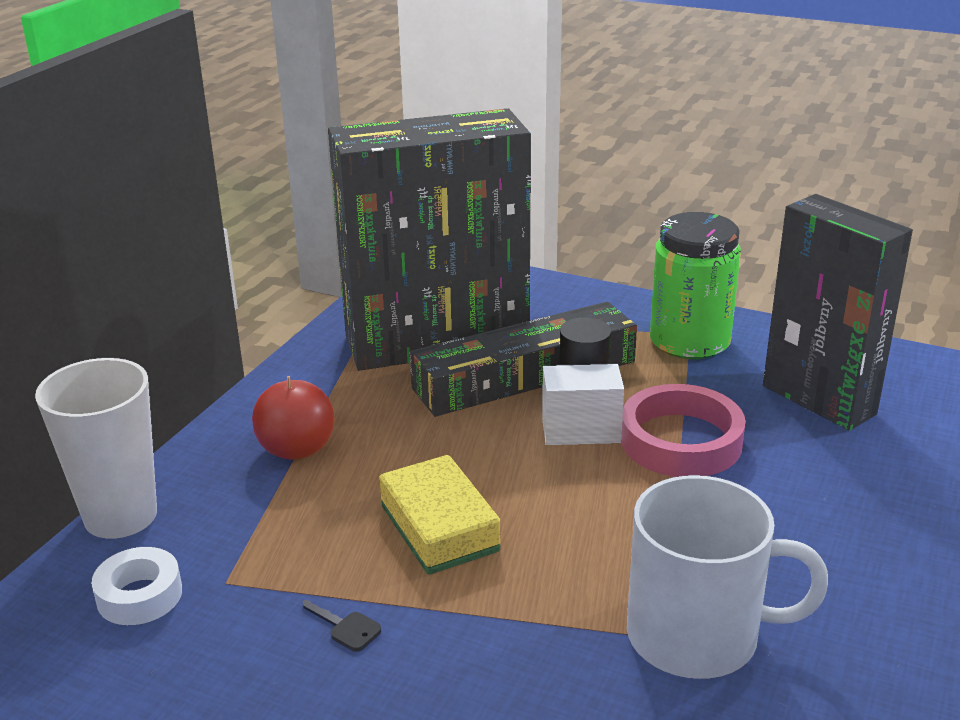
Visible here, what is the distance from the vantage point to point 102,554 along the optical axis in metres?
0.839

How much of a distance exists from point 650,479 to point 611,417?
2.38 inches

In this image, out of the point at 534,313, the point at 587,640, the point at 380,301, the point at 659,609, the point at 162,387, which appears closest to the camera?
the point at 659,609

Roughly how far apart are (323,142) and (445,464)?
2.013 metres

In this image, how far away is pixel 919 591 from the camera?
0.794 m

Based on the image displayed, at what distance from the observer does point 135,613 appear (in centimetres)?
77.3

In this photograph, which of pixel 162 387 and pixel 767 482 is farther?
pixel 162 387

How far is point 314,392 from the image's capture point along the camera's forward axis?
915 millimetres

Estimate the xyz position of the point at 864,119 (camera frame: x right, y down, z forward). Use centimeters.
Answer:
(131.6, -82.3, 402.8)

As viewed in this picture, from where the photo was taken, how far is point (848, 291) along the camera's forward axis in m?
0.907

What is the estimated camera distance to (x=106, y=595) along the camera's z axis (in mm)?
775

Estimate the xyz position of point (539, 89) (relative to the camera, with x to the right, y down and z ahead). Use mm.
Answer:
(113, -512, 2229)

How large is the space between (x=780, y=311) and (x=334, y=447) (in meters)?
0.381

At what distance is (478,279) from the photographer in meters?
1.030

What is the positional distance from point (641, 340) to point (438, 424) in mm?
226

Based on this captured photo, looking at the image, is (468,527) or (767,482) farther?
(767,482)

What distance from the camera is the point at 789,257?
0.942 metres

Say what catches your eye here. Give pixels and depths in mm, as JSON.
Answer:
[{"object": "box", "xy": [835, 308], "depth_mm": 923}]
